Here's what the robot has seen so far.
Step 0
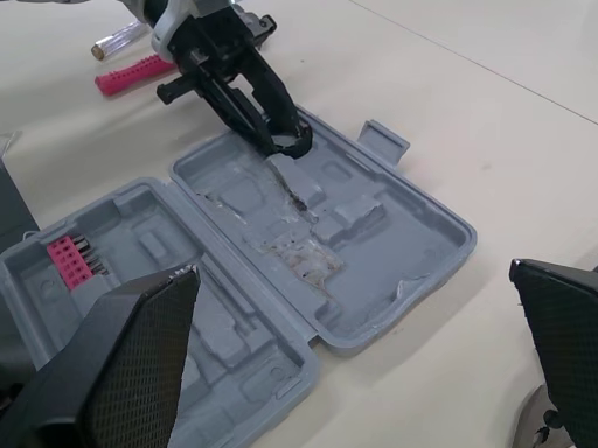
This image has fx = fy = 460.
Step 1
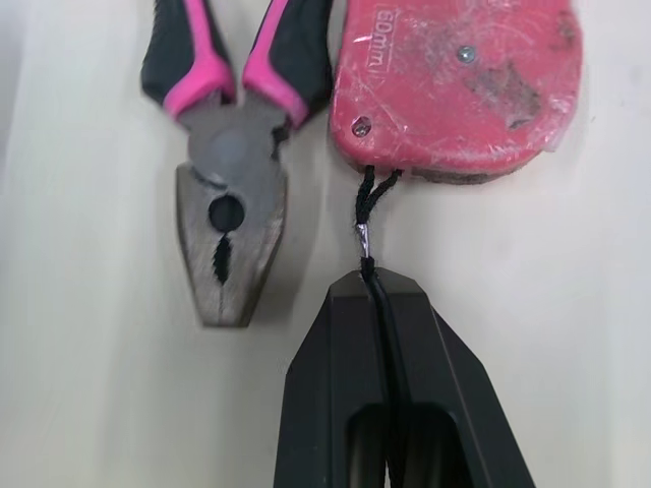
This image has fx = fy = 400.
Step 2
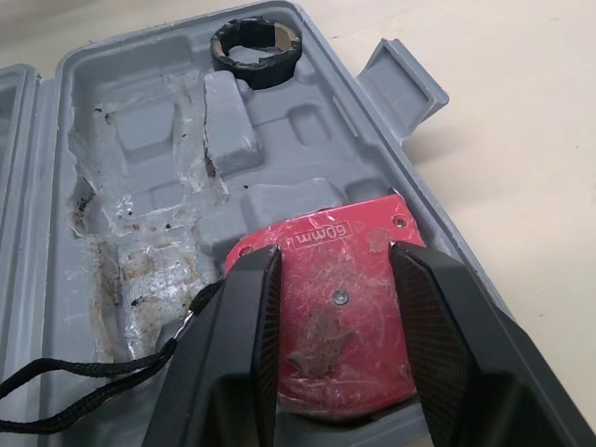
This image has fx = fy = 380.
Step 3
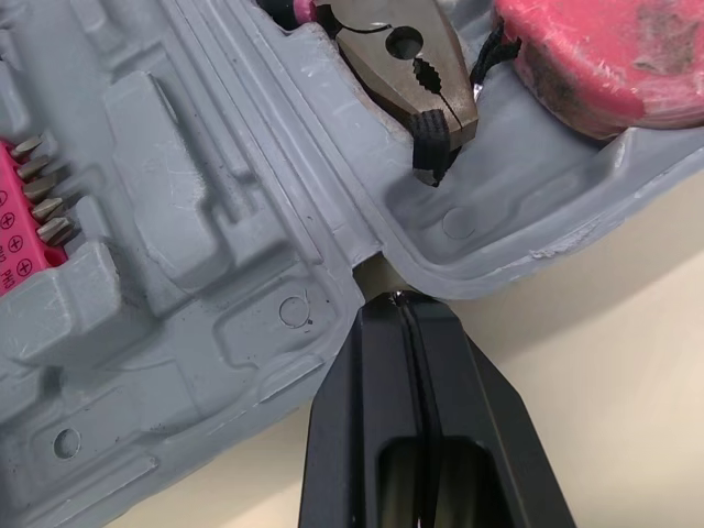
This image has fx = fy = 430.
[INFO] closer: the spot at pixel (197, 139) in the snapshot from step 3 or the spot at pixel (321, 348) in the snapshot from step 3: spot at pixel (321, 348) in the snapshot from step 3
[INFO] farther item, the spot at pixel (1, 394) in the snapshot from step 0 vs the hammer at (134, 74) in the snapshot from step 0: hammer at (134, 74) in the snapshot from step 0
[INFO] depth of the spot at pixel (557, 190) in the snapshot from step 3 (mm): 102
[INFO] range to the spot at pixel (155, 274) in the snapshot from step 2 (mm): 126
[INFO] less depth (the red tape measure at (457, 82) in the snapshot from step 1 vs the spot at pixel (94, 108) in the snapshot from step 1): red tape measure at (457, 82) in the snapshot from step 1
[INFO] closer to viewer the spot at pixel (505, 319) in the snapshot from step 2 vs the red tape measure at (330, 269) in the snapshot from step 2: spot at pixel (505, 319) in the snapshot from step 2
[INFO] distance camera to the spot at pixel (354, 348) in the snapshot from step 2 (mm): 94
